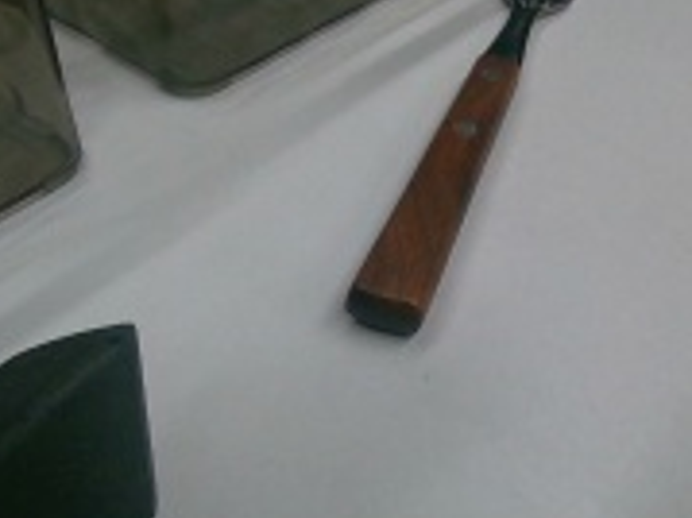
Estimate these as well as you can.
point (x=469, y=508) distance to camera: 149 millimeters
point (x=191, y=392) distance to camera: 166 millimeters
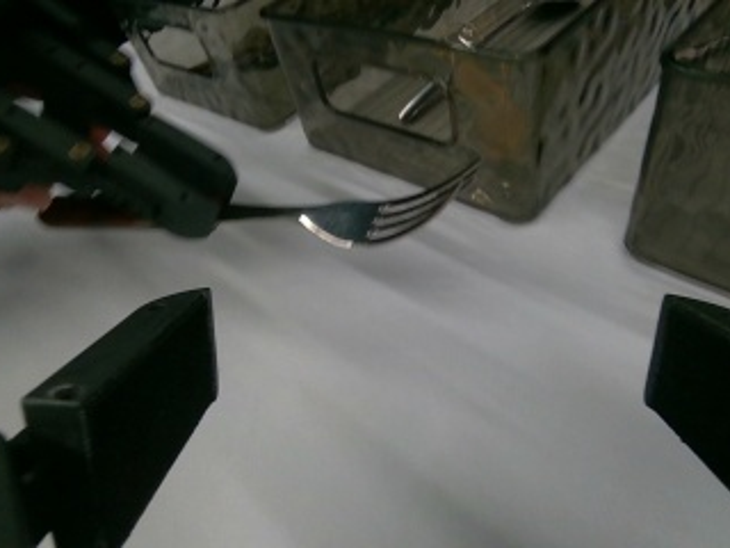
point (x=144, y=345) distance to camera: 68 millimeters
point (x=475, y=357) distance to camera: 175 millimeters
